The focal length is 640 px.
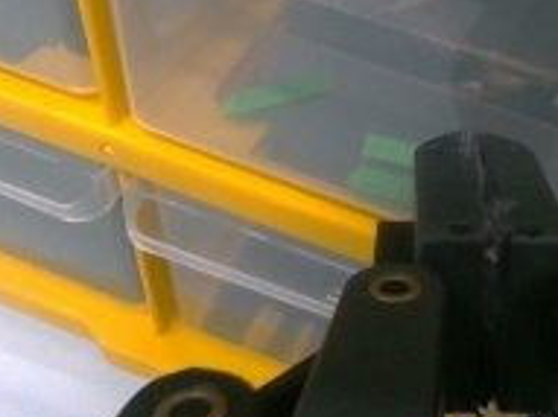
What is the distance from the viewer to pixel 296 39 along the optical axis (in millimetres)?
92

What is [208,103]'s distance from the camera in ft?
0.432

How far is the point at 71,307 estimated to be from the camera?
22.8 centimetres

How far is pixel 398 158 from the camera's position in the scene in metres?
0.105

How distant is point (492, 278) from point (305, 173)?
6.4cm

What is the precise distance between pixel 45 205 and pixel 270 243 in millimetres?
55

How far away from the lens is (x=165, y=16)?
0.393 feet

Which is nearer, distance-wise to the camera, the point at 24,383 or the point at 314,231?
the point at 314,231

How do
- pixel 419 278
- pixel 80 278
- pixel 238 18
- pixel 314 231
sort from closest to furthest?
1. pixel 419 278
2. pixel 238 18
3. pixel 314 231
4. pixel 80 278

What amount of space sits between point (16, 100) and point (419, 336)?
11.9 centimetres

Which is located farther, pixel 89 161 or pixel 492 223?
pixel 89 161

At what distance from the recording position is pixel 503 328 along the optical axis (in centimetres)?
7.7

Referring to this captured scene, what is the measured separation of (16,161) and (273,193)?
66 mm

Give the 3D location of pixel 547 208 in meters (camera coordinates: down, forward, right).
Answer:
(0.000, 0.078, 0.035)

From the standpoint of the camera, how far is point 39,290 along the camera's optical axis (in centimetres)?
23.2

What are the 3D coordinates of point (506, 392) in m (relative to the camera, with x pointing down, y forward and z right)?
(0.024, 0.079, 0.029)

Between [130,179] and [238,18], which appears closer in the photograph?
[238,18]

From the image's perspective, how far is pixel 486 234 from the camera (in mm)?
78

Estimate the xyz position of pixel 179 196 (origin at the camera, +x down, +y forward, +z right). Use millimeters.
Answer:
(-3, 152, -22)

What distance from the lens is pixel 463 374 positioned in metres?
0.080

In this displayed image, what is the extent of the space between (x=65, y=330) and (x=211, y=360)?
0.062 metres

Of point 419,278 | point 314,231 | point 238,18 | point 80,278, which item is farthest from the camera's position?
point 80,278

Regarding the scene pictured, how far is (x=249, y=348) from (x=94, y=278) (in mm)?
55
